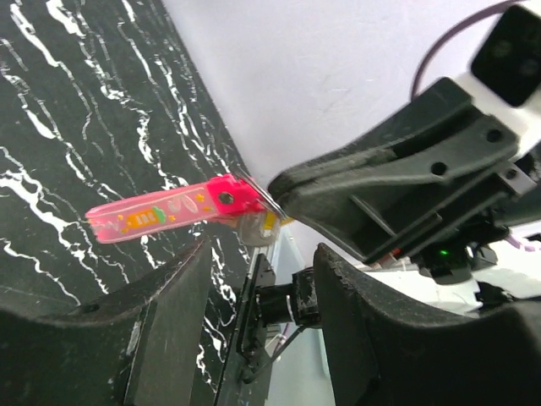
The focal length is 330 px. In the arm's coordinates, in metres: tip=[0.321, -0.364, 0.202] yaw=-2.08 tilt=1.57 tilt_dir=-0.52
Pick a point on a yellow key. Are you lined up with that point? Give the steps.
Yellow key: pixel (270, 224)
Going straight down, the gripper lands at: (260, 247)
Gap right in the picture: about -0.006 m (as if seen from straight overhead; perspective puts the point's pixel right of the landing spot)
Gap up in the picture: about 0.007 m
Picture right, in the arm's axes = (cos(yaw), sin(yaw)) = (cos(-2.08), sin(-2.08)) = (-0.487, -0.873)
Picture up, in the arm's axes = (-sin(yaw), cos(yaw)) = (0.873, -0.487)
Move = gap right * picture right + gap up * picture up = -0.006 * (-0.487, -0.873) + 0.007 * (0.873, -0.487) = (0.009, 0.002) m
Goal = tip + move = (0.321, -0.364) + (0.009, 0.002) = (0.330, -0.362) m
Length of the move = sqrt(0.009^2 + 0.002^2) = 0.009 m
Lined up (within 0.02 m)? 0.009 < 0.02, so yes
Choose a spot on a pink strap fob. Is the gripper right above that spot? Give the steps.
Pink strap fob: pixel (161, 211)
Going straight down, the gripper lands at: (260, 247)
Gap right in the picture: about -0.030 m
Gap up in the picture: about 0.010 m
Picture right, in the arm's axes = (cos(yaw), sin(yaw)) = (cos(-2.08), sin(-2.08)) = (-0.487, -0.873)
Picture up, in the arm's axes = (-sin(yaw), cos(yaw)) = (0.873, -0.487)
Move = gap right * picture right + gap up * picture up = -0.030 * (-0.487, -0.873) + 0.010 * (0.873, -0.487) = (0.023, 0.021) m
Goal = tip + move = (0.321, -0.364) + (0.023, 0.021) = (0.344, -0.343) m
Length of the move = sqrt(0.023^2 + 0.021^2) = 0.031 m
Lined up (within 0.02 m)? 0.031 >= 0.02, so no
